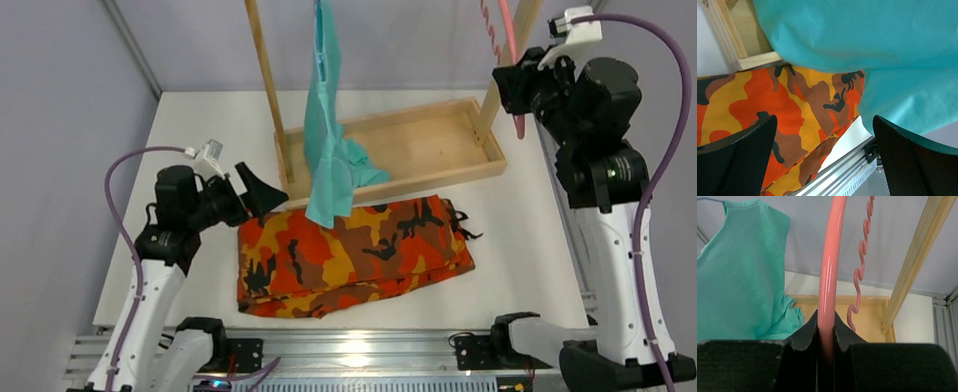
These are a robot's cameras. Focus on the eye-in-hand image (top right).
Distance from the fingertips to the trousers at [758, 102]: 17.9 cm.
